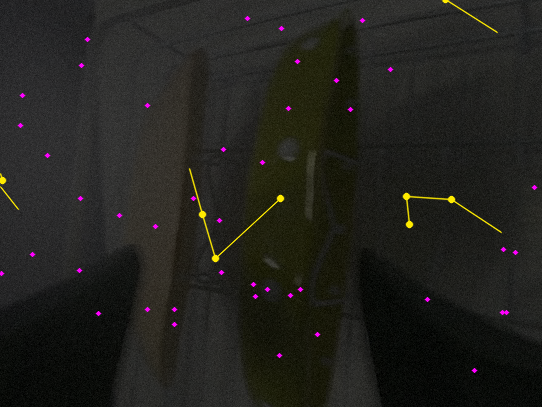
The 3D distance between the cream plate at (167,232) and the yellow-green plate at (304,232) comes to 0.09m.
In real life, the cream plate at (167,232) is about 0.16m long.
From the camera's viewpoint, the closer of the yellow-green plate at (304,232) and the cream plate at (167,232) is the yellow-green plate.
